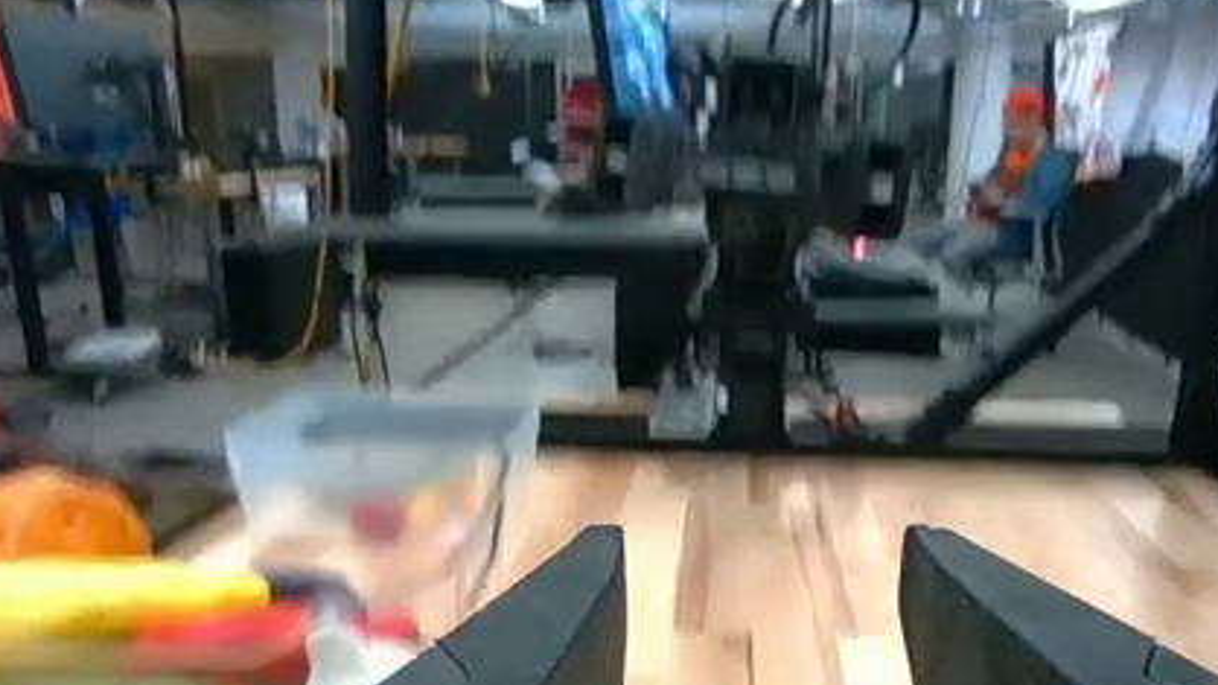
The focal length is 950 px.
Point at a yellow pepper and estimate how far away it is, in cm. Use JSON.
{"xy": [42, 610], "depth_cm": 37.2}
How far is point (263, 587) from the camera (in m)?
0.433
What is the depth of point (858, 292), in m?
1.156
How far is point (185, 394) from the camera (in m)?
3.884
